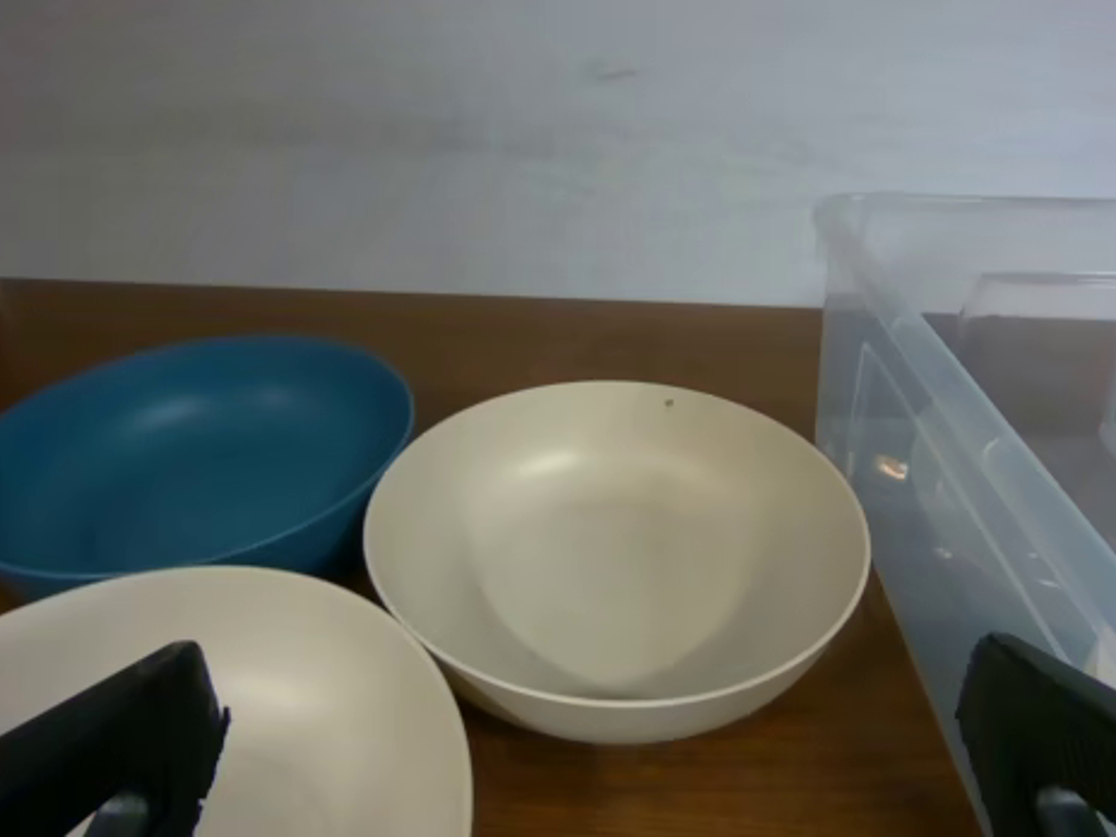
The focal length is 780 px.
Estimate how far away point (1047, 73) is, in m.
0.529
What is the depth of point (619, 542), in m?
0.375
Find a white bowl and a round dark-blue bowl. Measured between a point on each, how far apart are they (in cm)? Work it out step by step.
White bowl: pixel (621, 532), depth ≈ 38.0 cm
Round dark-blue bowl: pixel (203, 453), depth ≈ 43.0 cm
Gap across the image ≈ 23.3 cm
Depth gap = 43.0 - 38.0 = 5.0 cm
Total distance = sqrt(gap across the image^2 + depth gap^2) = sqrt(23.3^2 + 5.0^2) = 23.8 cm
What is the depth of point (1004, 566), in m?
0.201
